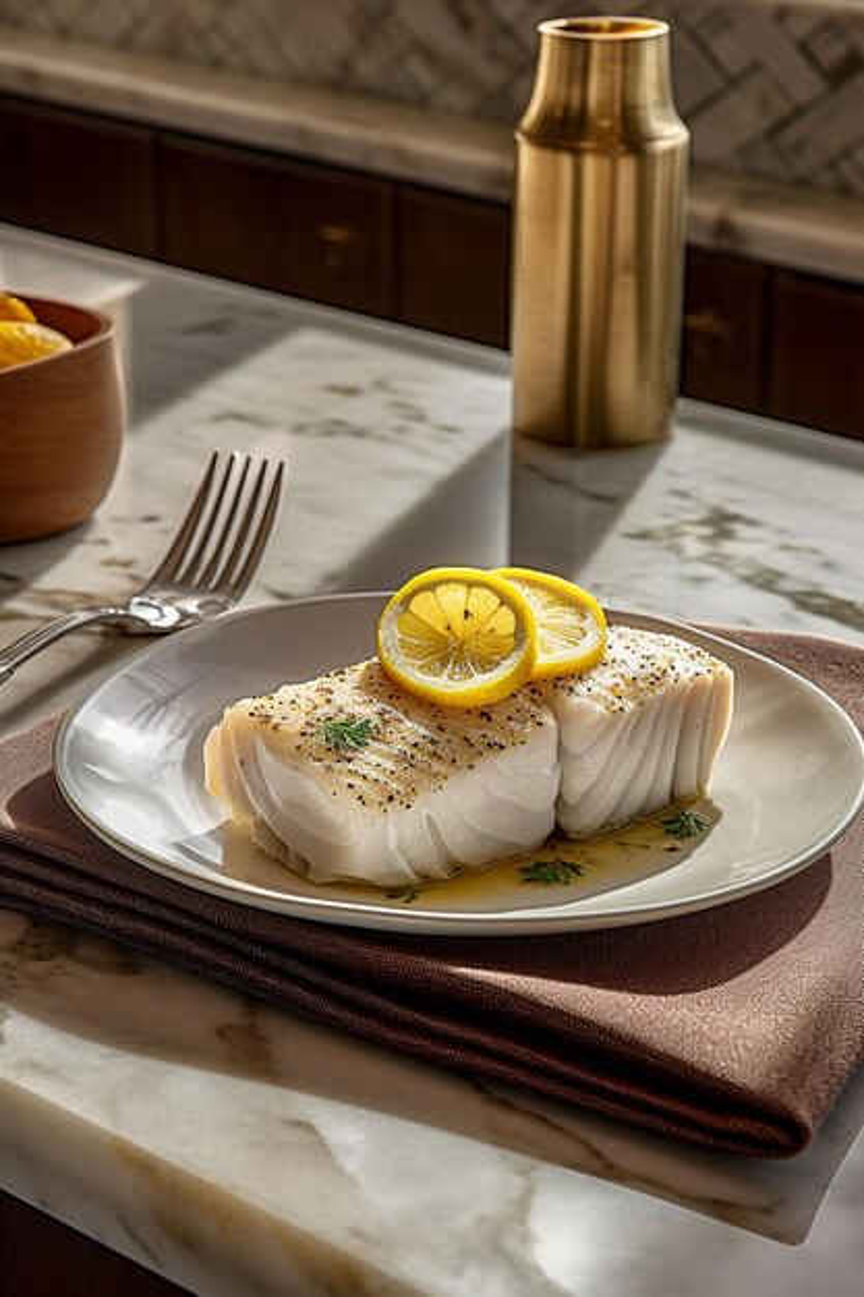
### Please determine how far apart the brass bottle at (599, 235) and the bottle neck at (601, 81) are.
6.7 cm

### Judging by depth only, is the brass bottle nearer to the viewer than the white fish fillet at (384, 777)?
no

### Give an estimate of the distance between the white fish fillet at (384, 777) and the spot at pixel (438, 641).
6.8 cm

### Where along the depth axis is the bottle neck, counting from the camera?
131.2 cm

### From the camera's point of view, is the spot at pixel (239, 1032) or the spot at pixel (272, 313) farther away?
the spot at pixel (272, 313)

